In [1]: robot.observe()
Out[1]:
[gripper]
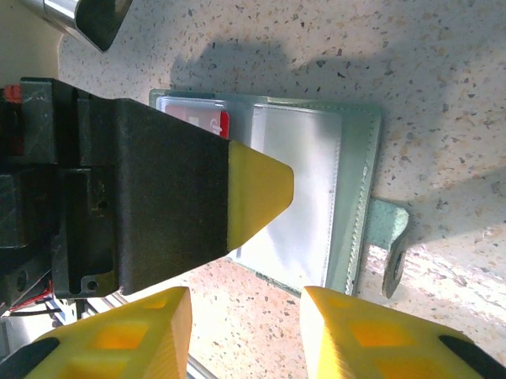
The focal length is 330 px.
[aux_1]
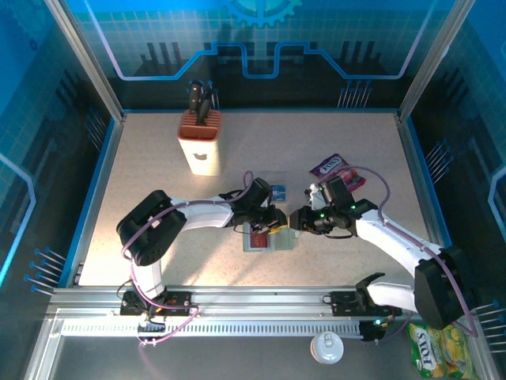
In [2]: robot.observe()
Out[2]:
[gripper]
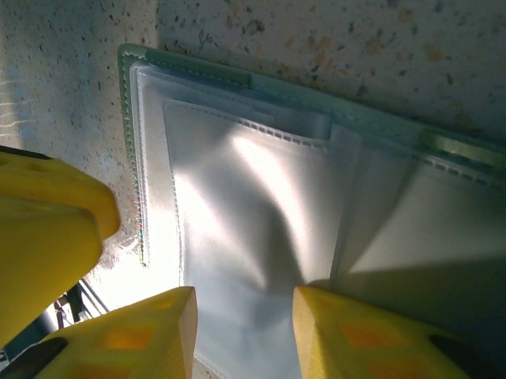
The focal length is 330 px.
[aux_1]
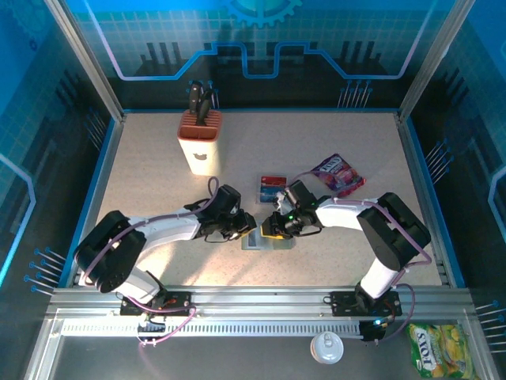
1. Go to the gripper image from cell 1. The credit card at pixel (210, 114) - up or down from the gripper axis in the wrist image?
Up
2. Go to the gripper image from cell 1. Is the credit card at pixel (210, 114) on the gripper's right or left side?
Left
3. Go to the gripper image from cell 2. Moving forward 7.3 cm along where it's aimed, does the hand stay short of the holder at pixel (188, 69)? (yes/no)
No
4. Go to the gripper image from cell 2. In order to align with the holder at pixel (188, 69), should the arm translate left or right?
Left
